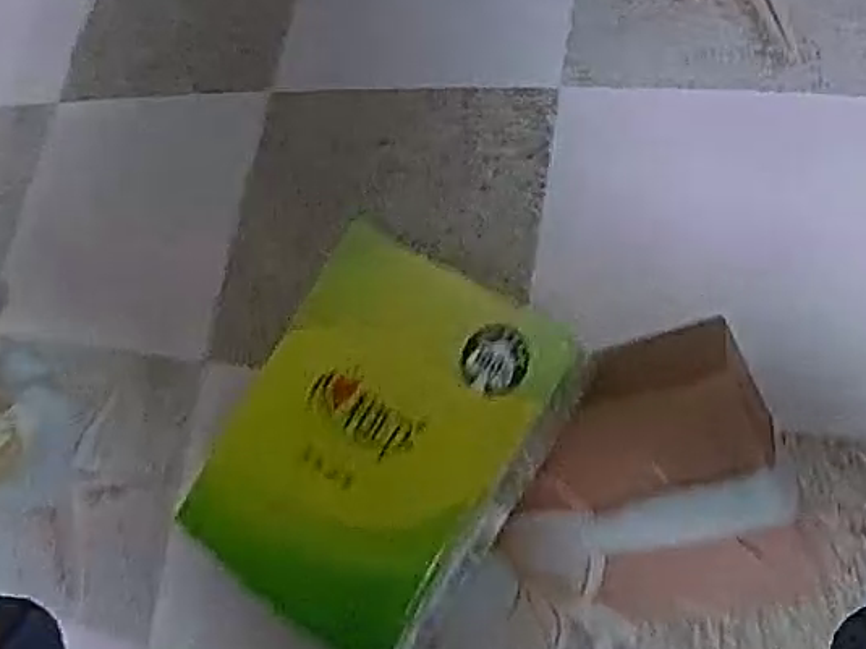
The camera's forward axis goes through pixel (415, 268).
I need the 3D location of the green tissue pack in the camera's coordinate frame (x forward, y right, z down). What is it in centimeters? (15.7, -0.6, 1.6)
